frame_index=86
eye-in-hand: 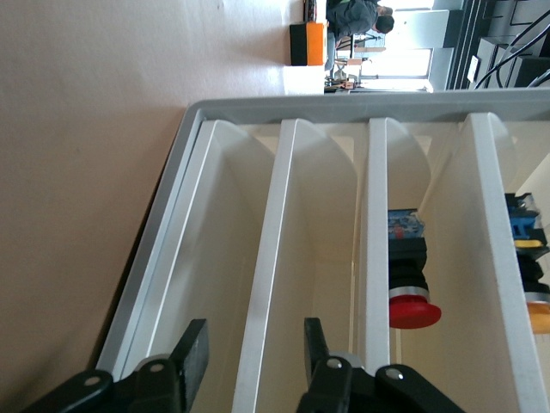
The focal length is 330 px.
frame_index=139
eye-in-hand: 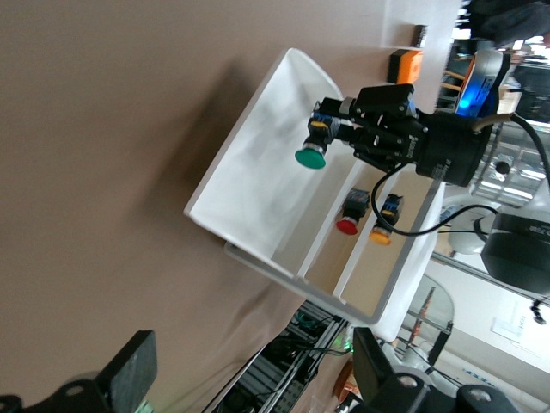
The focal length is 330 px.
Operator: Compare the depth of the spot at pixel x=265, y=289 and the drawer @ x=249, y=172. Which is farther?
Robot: The spot at pixel x=265, y=289.
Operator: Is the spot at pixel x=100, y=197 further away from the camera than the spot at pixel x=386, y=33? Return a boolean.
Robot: False
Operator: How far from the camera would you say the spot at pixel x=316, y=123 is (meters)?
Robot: 0.416 metres.
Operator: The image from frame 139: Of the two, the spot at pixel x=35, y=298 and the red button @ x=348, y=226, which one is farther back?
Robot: The red button @ x=348, y=226.
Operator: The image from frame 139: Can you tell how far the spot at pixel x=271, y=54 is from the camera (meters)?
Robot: 0.531 metres.
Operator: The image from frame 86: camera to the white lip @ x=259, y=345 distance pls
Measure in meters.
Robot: 0.180 metres.
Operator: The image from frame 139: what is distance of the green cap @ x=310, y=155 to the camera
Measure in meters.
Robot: 0.426 metres.
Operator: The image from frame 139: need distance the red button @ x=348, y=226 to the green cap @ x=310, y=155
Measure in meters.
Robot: 0.179 metres.
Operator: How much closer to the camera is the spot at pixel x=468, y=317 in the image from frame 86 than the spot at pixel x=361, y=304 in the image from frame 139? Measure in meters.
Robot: 0.279 metres.
